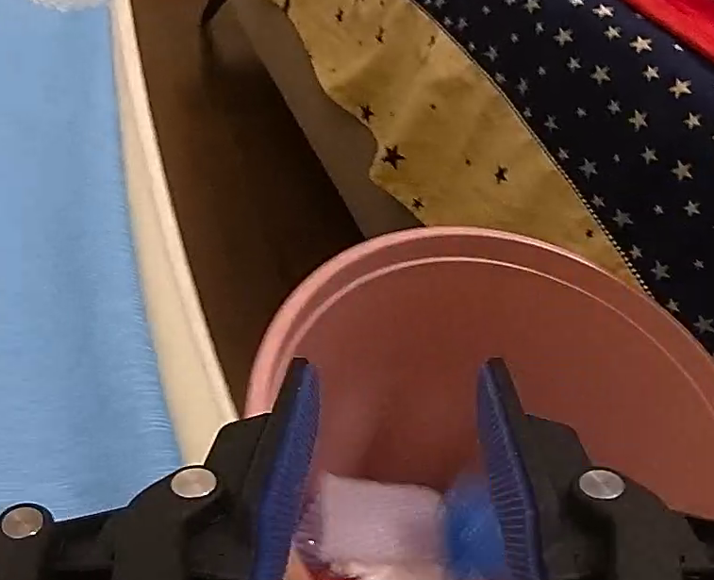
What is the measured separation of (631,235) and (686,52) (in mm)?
114

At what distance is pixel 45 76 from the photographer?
291 mm

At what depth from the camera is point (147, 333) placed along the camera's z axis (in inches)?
7.49

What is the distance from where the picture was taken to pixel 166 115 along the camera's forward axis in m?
0.926

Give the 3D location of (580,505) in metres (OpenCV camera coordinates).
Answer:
(0.031, 0.031, 0.074)

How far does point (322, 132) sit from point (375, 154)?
0.169m

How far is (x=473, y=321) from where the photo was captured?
0.321 meters

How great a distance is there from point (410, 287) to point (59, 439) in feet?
0.608

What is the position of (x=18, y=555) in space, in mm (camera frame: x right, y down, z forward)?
(-46, 37, 63)

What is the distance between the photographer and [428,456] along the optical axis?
0.387 metres

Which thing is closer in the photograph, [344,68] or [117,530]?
[117,530]

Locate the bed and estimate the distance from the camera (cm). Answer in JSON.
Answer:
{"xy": [683, 142], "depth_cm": 26.7}

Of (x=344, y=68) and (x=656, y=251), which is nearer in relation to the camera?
(x=656, y=251)

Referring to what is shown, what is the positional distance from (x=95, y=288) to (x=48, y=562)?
147 millimetres

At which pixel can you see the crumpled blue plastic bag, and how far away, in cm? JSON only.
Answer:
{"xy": [475, 524], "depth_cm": 35.6}

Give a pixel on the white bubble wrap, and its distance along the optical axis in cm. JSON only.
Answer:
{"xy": [372, 524], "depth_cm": 36.1}

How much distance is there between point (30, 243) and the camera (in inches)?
8.35

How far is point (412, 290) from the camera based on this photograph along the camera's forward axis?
296mm

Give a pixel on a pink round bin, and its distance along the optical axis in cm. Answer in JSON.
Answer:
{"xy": [589, 331], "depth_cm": 31.4}

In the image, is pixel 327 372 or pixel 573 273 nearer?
pixel 327 372

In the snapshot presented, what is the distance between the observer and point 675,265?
285 millimetres
